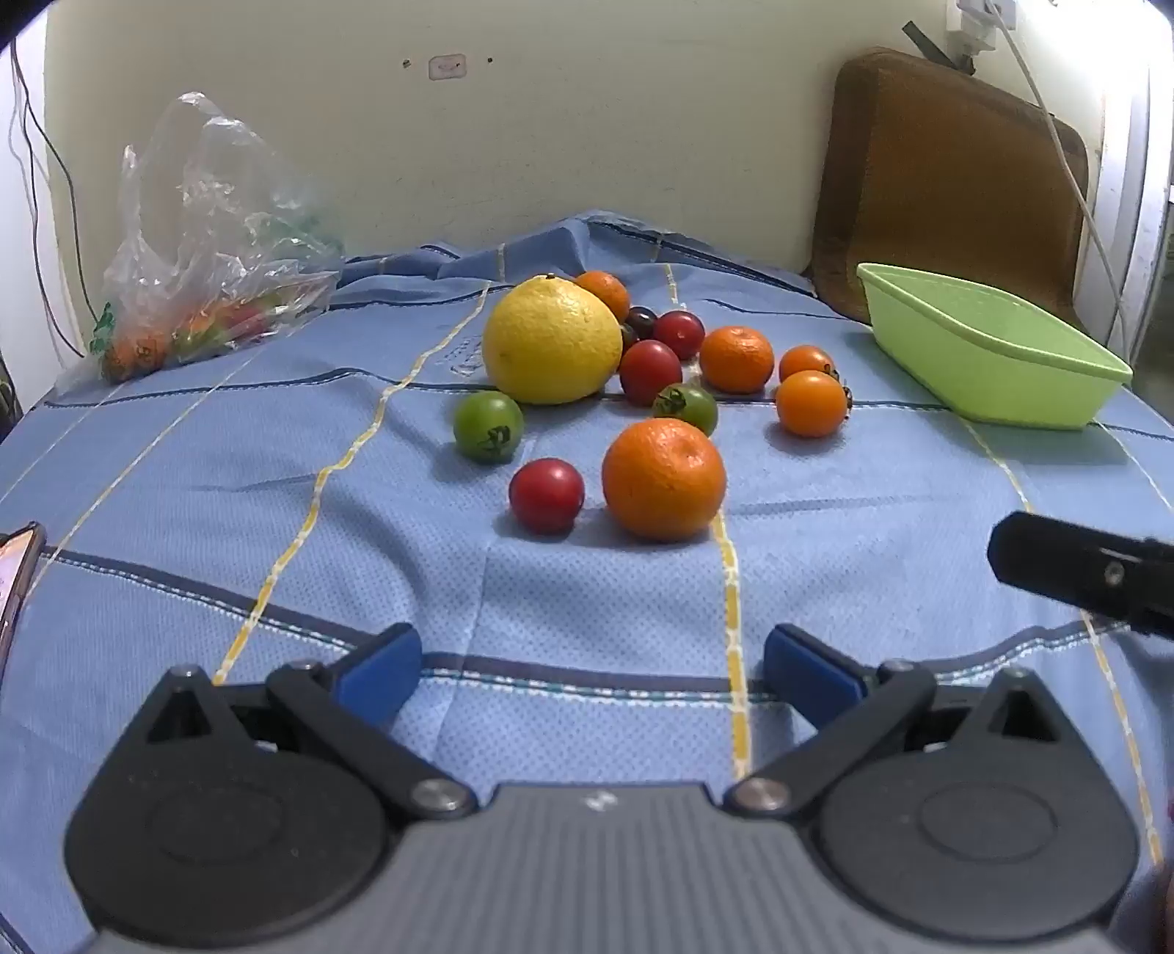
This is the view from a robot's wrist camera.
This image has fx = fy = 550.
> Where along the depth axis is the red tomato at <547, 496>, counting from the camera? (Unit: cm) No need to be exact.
18 cm
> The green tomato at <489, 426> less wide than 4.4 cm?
yes
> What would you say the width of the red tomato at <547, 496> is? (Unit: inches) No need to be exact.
1 in
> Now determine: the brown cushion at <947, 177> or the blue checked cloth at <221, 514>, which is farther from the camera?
the brown cushion
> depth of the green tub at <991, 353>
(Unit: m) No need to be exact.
0.22 m
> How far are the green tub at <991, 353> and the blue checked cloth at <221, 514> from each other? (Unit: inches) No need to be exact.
15 in
